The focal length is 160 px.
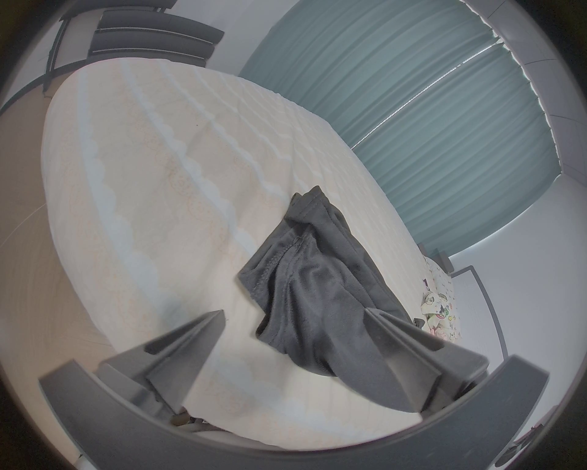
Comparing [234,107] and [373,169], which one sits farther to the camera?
[373,169]

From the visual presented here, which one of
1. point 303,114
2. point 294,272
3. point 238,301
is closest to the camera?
point 238,301

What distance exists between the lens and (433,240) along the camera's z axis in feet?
4.91

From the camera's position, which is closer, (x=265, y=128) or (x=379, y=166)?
(x=265, y=128)

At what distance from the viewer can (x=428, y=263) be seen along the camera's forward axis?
1195 mm

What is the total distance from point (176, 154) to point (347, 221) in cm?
27.9

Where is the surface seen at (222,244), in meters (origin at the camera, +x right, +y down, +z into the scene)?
(-0.053, 0.008, 0.114)

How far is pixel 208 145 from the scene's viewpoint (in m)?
0.15

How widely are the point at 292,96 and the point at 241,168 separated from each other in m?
1.93

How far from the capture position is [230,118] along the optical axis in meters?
0.20

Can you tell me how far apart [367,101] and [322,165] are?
1.51m

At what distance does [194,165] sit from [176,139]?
0.136ft

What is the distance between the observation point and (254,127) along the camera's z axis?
0.789 ft

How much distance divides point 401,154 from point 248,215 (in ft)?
5.65

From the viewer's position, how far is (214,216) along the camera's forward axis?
0.391ft

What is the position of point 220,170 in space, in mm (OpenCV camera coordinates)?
(-72, -64, 144)

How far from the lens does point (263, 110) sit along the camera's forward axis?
0.33 m

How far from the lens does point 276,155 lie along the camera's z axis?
231mm

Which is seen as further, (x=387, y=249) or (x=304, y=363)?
(x=387, y=249)

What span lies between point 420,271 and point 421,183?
1060 millimetres

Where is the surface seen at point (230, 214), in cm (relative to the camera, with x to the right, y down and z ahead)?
(-5.3, -1.8, 13.1)

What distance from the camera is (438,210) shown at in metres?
1.30

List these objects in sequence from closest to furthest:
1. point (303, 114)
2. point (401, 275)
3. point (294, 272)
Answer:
point (294, 272)
point (401, 275)
point (303, 114)
